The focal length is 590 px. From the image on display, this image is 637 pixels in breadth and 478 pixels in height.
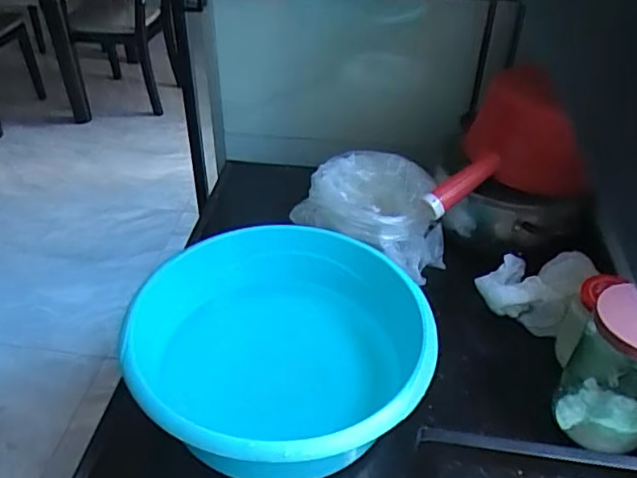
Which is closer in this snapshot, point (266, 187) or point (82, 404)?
point (266, 187)

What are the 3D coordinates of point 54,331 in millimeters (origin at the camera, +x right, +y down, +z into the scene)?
(-807, 283, 1761)

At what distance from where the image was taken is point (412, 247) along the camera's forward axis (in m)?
0.832

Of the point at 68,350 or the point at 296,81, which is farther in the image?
the point at 68,350

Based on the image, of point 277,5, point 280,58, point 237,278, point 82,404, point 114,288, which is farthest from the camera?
point 114,288

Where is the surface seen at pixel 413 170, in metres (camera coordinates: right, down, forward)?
(0.143, -0.104, 0.894)

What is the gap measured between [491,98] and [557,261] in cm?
25.8

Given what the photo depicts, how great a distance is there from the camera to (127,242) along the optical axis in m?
2.064

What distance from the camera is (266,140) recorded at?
1155 mm

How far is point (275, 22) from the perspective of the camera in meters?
0.992

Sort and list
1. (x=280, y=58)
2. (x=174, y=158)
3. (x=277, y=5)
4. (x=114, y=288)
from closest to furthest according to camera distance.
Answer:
(x=277, y=5) → (x=280, y=58) → (x=114, y=288) → (x=174, y=158)

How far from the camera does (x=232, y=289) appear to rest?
2.427 ft

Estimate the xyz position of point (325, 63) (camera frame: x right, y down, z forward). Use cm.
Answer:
(1.2, -32.4, 109.3)

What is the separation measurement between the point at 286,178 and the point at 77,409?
0.947 m

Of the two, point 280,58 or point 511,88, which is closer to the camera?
point 511,88

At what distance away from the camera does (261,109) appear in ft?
3.953

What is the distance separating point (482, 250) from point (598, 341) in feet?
0.901

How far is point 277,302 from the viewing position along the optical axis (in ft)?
2.445

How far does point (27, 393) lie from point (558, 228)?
1.450 meters

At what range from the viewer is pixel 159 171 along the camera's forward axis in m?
2.418

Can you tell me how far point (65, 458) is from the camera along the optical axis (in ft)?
4.613

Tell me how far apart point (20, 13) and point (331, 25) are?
2.037 m

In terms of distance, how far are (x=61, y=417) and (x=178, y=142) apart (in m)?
1.377
